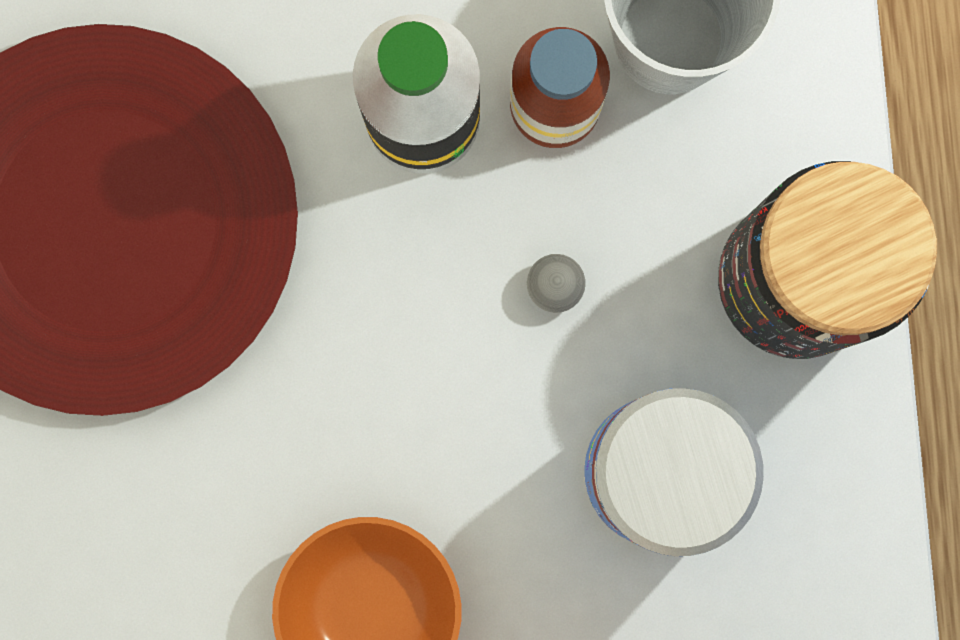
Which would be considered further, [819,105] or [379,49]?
[819,105]

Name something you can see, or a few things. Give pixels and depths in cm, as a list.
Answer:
- ball [556,283]: 95.8 cm
- bottle [558,87]: 89.1 cm

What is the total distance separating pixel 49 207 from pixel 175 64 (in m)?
0.095

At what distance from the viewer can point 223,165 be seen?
98.3 cm

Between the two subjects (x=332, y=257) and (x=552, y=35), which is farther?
(x=332, y=257)

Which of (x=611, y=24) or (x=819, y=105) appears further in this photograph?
(x=819, y=105)

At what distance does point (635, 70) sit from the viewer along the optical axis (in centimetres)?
94.5

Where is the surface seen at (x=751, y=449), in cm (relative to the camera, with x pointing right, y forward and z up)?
(11.9, 87.1, -5.7)

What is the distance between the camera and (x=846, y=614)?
0.975 metres

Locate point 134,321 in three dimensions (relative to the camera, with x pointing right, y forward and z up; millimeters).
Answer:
(-171, 982, -1)

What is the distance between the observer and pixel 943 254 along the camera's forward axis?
1825 millimetres

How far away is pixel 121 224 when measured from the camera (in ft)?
3.233

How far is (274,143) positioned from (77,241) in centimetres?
11.0

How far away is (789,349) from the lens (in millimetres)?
932

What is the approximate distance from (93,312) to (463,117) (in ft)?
0.736

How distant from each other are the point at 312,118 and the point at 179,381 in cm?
14.7

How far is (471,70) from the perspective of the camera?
0.884m

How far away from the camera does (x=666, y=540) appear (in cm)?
86.8
